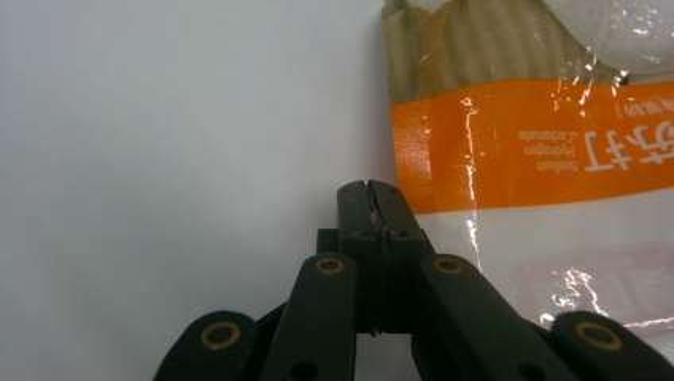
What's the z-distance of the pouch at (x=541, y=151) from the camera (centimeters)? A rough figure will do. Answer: Looks like 10 cm.
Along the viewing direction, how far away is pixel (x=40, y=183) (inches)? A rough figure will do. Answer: Depth: 5 in.
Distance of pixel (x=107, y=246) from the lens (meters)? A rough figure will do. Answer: Looks like 0.12 m.
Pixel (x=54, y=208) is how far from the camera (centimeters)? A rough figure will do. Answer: 12 cm from the camera.
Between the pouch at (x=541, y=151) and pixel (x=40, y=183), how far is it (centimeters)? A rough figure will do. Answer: Somewhere around 17 cm.
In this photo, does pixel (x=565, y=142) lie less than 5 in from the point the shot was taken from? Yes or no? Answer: Yes.
